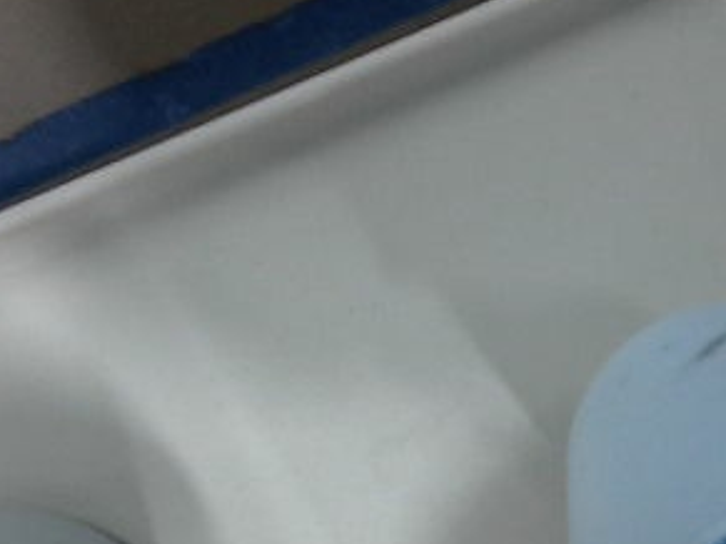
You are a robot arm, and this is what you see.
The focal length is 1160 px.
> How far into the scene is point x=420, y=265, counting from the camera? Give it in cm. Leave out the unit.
20.8
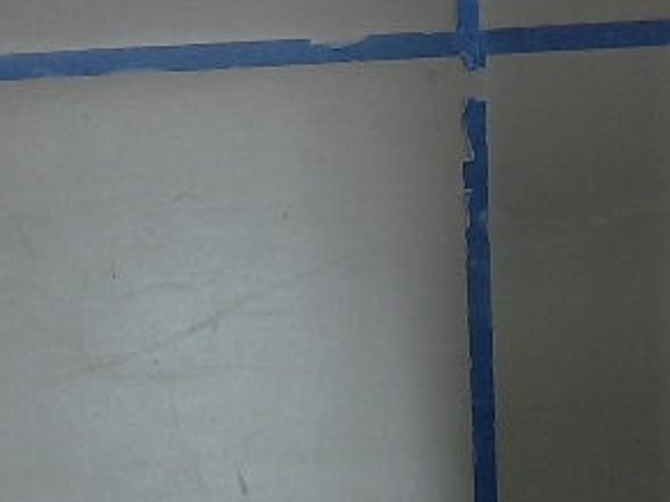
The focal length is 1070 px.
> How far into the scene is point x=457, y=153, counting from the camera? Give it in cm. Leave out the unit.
43.7
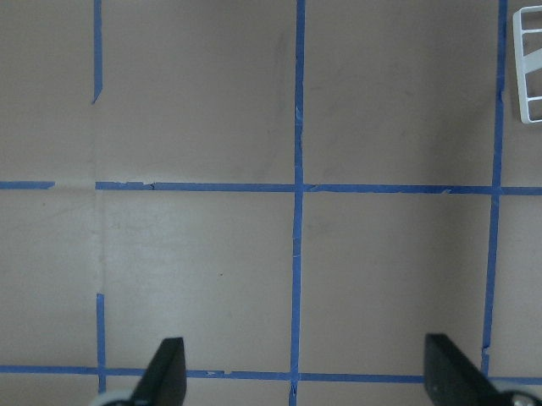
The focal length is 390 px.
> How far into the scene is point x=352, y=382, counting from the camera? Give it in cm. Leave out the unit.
49.6
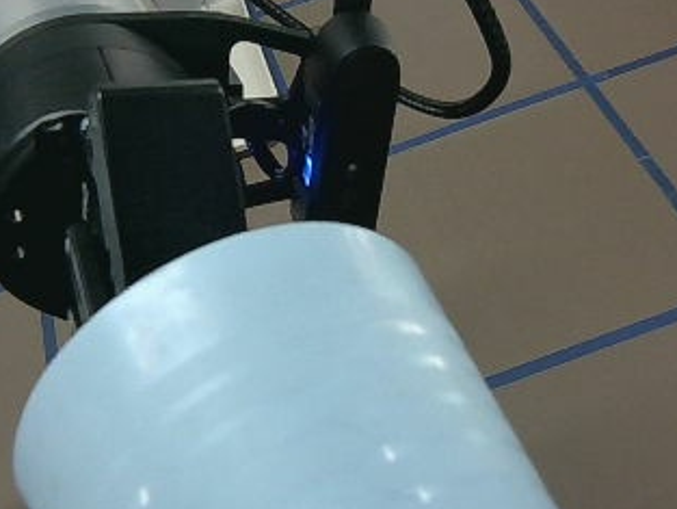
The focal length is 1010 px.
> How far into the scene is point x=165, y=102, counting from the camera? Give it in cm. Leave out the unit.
21.6
